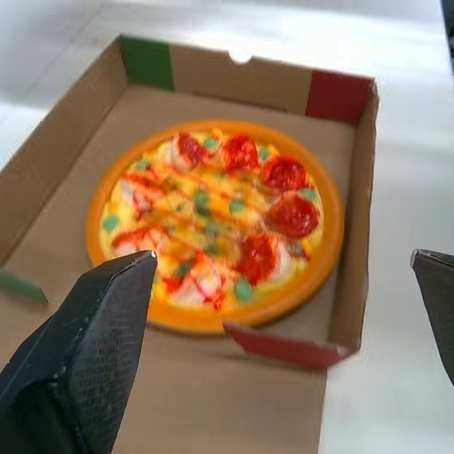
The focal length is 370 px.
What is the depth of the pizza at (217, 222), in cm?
24.6
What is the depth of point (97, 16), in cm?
41.1
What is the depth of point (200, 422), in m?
0.191
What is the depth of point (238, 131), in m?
0.287
